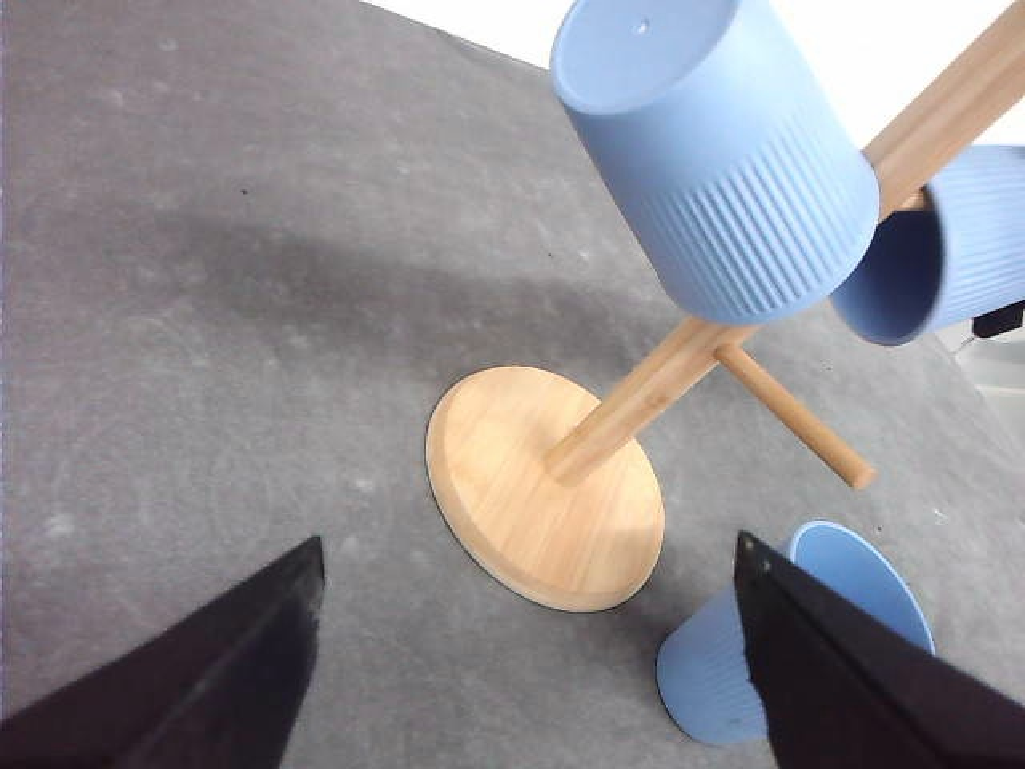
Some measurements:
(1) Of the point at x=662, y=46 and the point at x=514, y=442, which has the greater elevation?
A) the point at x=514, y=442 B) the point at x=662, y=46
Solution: B
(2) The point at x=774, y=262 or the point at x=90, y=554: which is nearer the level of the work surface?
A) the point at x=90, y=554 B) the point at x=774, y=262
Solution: A
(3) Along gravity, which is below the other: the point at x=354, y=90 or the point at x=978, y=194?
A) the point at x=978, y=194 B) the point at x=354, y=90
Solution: B
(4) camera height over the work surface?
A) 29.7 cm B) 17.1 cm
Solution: A
